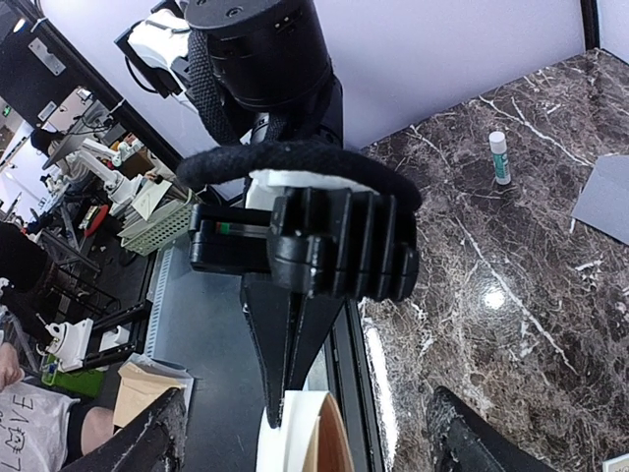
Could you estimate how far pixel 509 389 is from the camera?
301 millimetres

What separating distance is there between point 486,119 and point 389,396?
0.504 m

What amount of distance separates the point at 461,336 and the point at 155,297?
0.676 meters

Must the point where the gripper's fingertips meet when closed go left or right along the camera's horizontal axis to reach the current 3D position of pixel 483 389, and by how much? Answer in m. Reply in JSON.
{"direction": "right", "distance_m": 0.201}

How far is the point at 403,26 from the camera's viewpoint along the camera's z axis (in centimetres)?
52.5

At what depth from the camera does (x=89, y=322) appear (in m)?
0.818

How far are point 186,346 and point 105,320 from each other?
0.369m

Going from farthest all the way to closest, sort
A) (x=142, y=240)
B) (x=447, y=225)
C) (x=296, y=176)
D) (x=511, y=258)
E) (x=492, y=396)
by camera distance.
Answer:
(x=142, y=240)
(x=447, y=225)
(x=511, y=258)
(x=492, y=396)
(x=296, y=176)

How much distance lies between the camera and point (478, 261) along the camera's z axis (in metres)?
0.412

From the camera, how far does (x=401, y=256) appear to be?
0.073m

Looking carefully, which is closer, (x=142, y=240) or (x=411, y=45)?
(x=411, y=45)

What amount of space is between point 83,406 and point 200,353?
0.580 meters

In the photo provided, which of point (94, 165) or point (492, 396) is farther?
point (94, 165)

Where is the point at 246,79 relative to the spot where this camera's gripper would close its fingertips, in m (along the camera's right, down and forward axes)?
(-0.027, -0.124, 0.047)

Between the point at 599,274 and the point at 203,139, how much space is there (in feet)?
2.448

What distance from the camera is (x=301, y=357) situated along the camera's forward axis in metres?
0.144

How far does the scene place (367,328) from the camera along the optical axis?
444 millimetres

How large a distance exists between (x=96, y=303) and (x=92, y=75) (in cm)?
258.5

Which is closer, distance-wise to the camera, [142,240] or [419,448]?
[419,448]

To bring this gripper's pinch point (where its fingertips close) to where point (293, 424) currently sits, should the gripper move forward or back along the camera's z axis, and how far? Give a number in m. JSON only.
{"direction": "forward", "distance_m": 0.039}

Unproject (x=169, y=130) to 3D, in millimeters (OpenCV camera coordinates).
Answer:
(-293, -230, 664)

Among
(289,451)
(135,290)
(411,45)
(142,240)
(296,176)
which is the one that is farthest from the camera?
(135,290)

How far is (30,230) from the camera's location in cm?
246.4

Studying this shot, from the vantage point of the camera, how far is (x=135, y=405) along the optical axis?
1.828 feet

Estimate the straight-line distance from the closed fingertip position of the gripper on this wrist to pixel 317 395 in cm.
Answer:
4.9

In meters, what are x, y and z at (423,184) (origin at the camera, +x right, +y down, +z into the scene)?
(0.198, -0.088, 0.538)

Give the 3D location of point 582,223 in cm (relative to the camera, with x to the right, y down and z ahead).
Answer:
(37.2, -1.8, 34.7)
